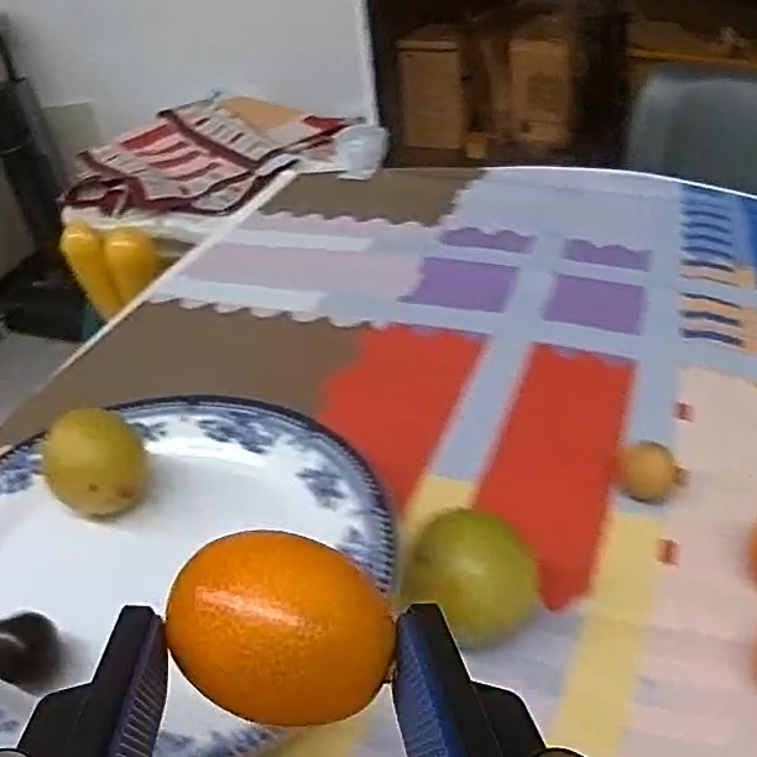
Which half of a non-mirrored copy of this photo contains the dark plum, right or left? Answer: left
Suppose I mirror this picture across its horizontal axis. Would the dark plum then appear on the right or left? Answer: left
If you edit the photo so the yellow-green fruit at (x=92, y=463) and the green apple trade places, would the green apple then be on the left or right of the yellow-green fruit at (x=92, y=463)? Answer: left
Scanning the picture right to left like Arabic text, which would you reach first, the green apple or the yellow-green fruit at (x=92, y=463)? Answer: the green apple
